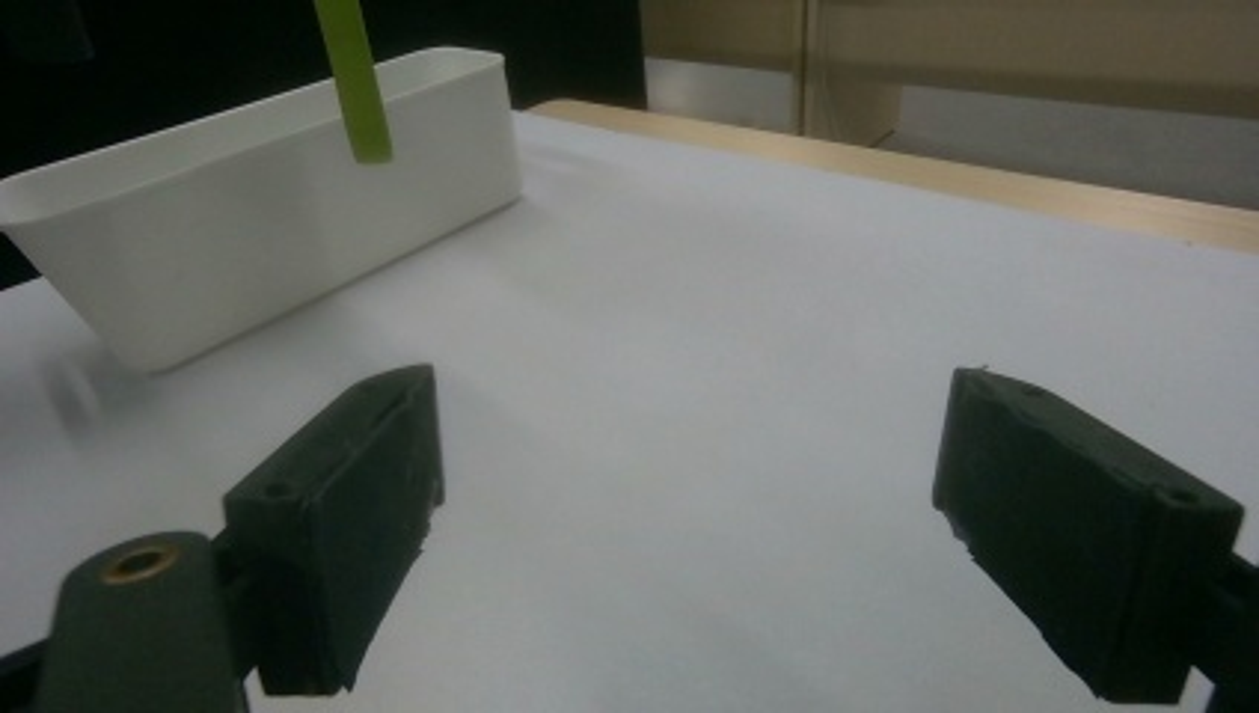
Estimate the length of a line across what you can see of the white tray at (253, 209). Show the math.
Physical span ≈ 25.6 cm
Opposite edges: (53, 282), (513, 143)
Span in pixels = √((513 − 53)² + (282 − 143)²) = 481 px
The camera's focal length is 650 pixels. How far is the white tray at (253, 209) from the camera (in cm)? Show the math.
Depth = focal length × physical span / span in pixels = 650 × 25.6 / 481 = 34.6 cm
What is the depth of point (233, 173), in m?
0.328
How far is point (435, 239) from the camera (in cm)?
42.5
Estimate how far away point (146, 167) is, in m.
0.385
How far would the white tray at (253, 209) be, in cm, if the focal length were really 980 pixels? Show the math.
Depth = focal length × physical span / span in pixels = 980 × 25.6 / 481 = 52.2 cm
